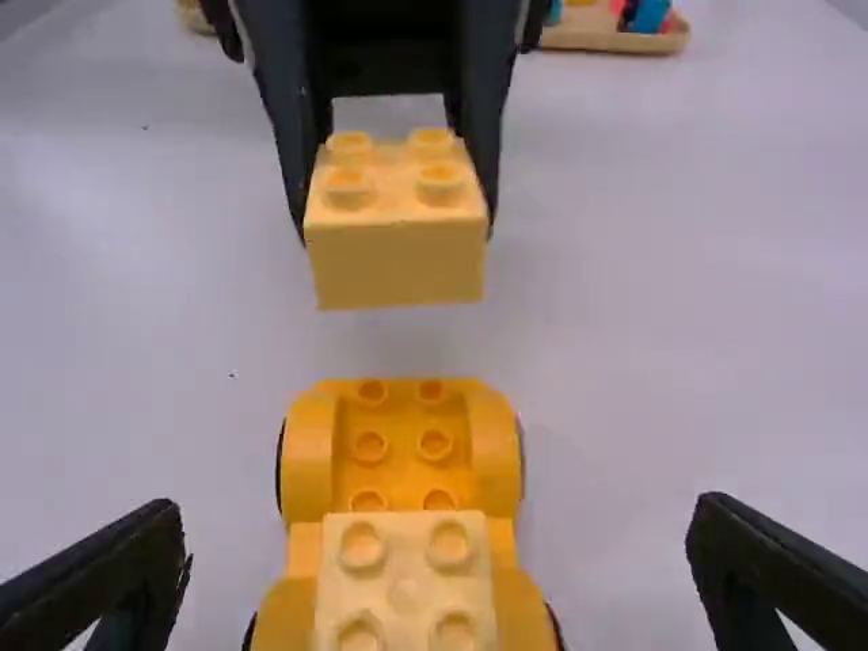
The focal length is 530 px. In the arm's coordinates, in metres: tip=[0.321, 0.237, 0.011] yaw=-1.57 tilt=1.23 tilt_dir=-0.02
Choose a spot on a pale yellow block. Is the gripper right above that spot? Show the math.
Pale yellow block: pixel (404, 578)
Going straight down, the gripper lands at: (436, 548)
Error right in the image ≈ -0.006 m
Error up in the image ≈ -0.005 m
Image right, in the arm's axes = (cos(yaw), sin(yaw)) = (cos(-1.57), sin(-1.57)) = (0.001, -1.000)
Image up, in the arm's axes = (-sin(yaw), cos(yaw)) = (1.000, 0.001)
Move = error right * image right + error up * image up = -0.006 * (0.001, -1.000) + (-0.005) * (1.000, 0.001) = (-0.005, 0.006) m
Goal = tip + move = (0.321, 0.237) + (-0.005, 0.006) = (0.316, 0.243) m
Distance to move = sqrt((-0.005)^2 + 0.006^2) = 0.008 m
Lined up (within 0.02 m)? 0.008 < 0.02, so yes
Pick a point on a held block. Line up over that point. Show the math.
Held block: pixel (396, 259)
Going straight down, the gripper lands at: (436, 548)
Error right in the image ≈ -0.010 m
Error up in the image ≈ 0.037 m
Image right, in the arm's axes = (cos(yaw), sin(yaw)) = (cos(-1.57), sin(-1.57)) = (0.001, -1.000)
Image up, in the arm's axes = (-sin(yaw), cos(yaw)) = (1.000, 0.001)
Move = error right * image right + error up * image up = -0.010 * (0.001, -1.000) + 0.037 * (1.000, 0.001) = (0.037, 0.010) m
Goal = tip + move = (0.321, 0.237) + (0.037, 0.010) = (0.358, 0.247) m
Distance to move = sqrt(0.037^2 + 0.010^2) = 0.038 m
Already lined up (within 0.02 m)? 0.038 >= 0.02, so no
